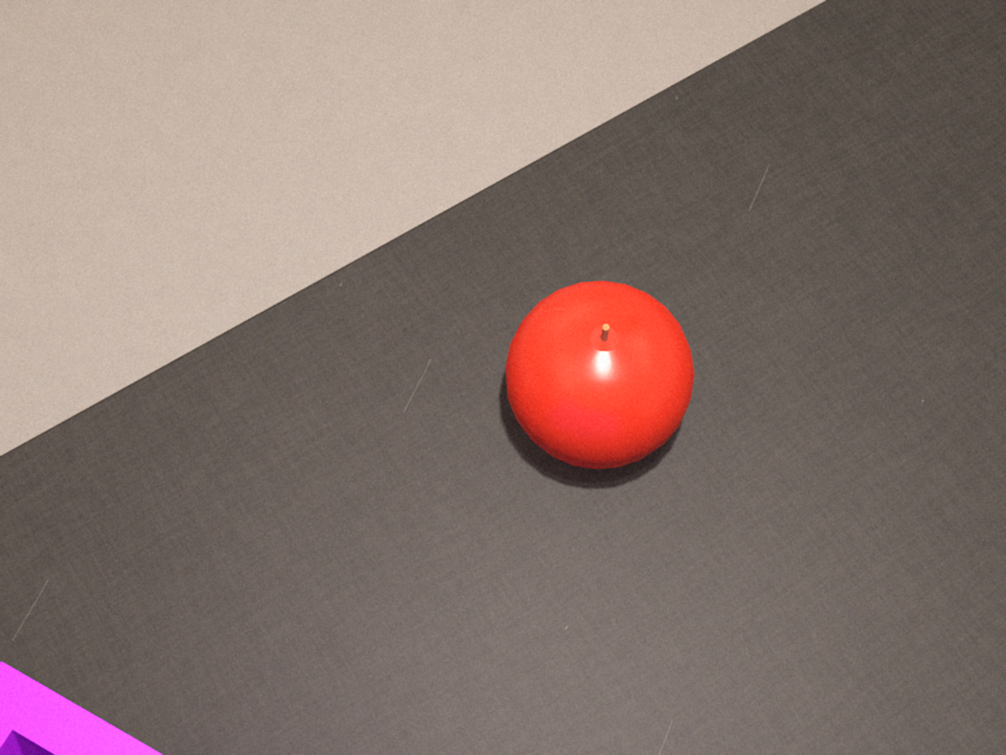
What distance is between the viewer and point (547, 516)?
21.81 inches

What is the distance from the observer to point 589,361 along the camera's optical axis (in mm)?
508

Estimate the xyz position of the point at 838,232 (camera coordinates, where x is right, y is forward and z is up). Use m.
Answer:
(0.146, 0.603, 0.063)

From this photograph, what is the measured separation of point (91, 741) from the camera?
355 millimetres

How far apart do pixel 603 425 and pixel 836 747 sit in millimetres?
149

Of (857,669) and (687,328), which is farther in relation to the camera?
(687,328)

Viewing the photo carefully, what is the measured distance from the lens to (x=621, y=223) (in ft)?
1.987

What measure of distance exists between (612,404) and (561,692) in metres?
0.113

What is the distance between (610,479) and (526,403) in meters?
0.060

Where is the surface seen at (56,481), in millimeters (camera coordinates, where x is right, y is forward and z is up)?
(-181, 562, -42)

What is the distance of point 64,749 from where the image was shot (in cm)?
35.4

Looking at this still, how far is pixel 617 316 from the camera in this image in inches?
20.27

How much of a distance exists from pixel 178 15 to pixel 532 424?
108.0 centimetres

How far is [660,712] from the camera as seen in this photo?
0.524 m

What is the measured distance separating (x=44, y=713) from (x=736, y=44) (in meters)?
1.224

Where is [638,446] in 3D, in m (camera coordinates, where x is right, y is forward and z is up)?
(0.051, 0.521, -0.026)

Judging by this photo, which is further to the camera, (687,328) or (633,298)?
(687,328)

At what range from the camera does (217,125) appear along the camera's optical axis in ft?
4.626

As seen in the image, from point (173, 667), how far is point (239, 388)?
117 millimetres

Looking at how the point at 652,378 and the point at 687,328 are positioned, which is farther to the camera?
the point at 687,328

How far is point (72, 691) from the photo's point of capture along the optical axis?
0.529 metres
